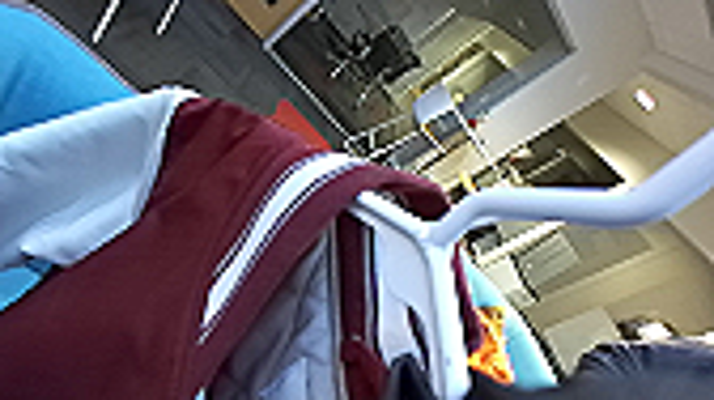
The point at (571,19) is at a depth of 3.05m.
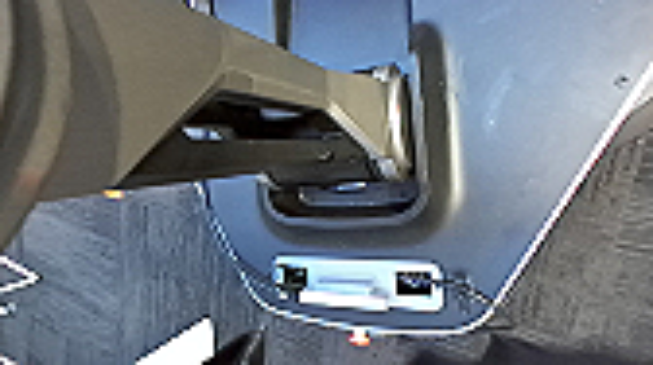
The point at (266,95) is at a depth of 0.20m.
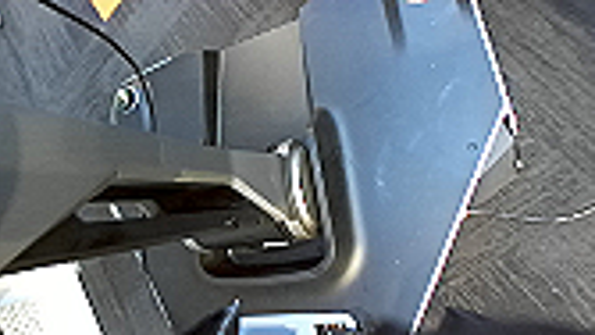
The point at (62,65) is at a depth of 1.14m.
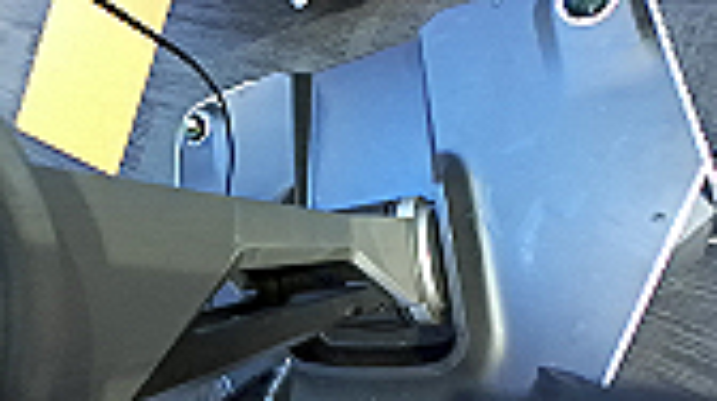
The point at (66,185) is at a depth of 0.10m.
